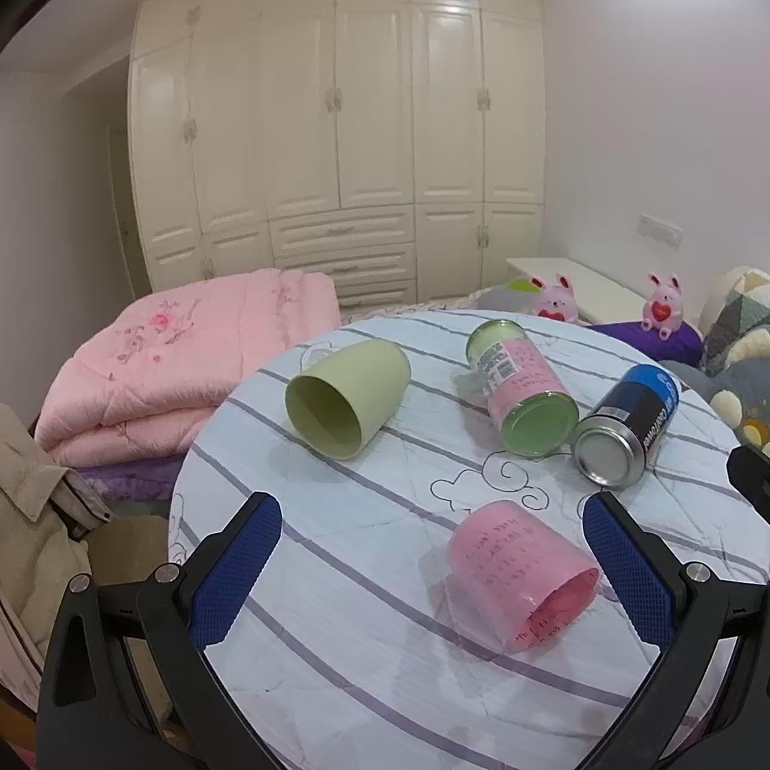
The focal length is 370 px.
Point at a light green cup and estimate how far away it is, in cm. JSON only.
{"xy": [366, 375], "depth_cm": 28.7}
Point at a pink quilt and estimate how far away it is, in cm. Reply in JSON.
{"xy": [136, 394], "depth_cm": 65.8}
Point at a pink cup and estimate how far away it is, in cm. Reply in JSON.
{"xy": [525, 576], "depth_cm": 14.9}
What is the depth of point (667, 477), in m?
0.26
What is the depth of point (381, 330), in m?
0.48
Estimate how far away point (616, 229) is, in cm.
140.1
